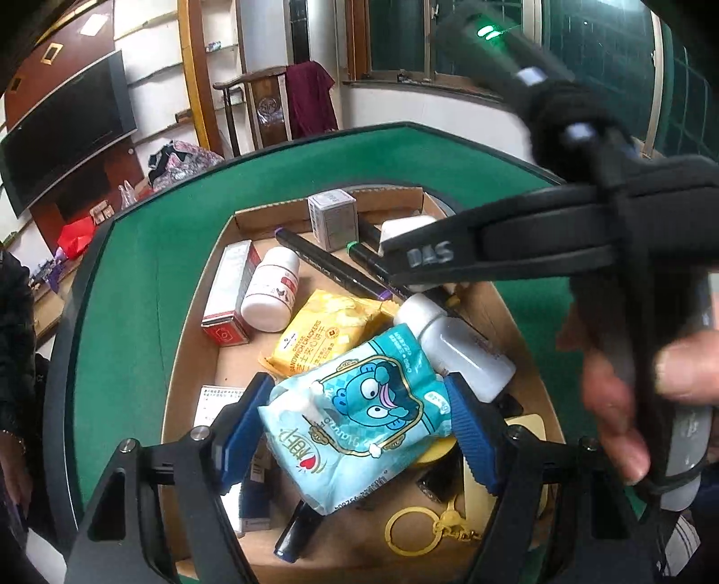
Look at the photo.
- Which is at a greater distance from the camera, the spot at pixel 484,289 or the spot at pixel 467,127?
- the spot at pixel 467,127
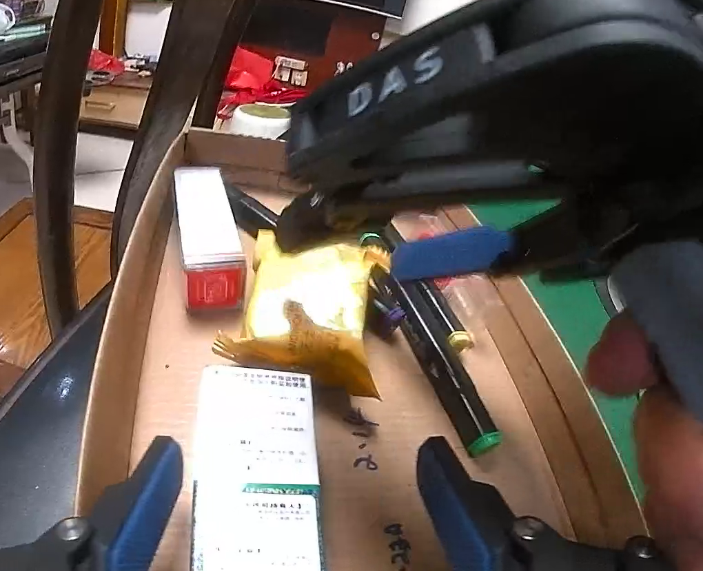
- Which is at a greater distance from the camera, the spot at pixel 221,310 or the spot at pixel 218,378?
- the spot at pixel 221,310
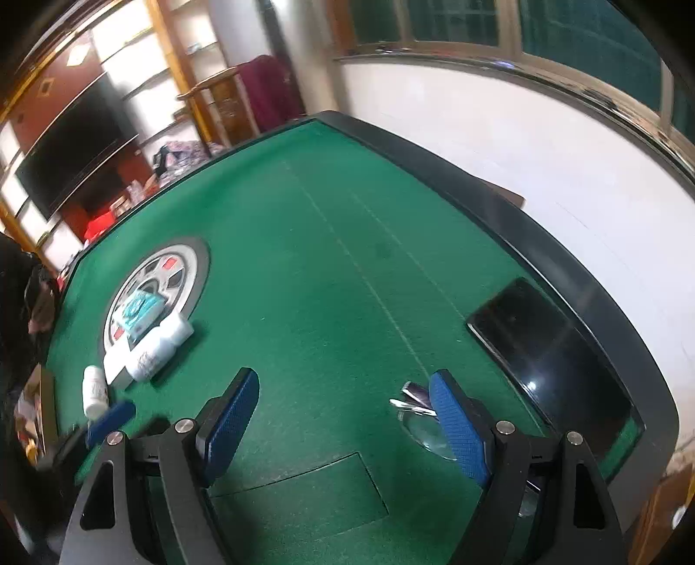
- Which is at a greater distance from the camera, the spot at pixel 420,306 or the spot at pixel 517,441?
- the spot at pixel 420,306
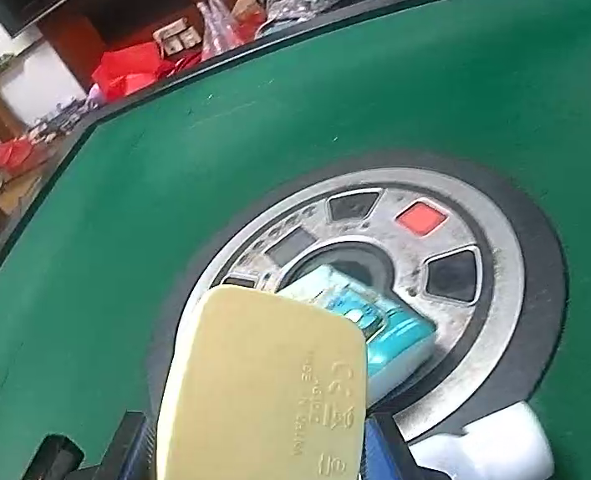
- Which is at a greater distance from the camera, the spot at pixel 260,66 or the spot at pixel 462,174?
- the spot at pixel 260,66
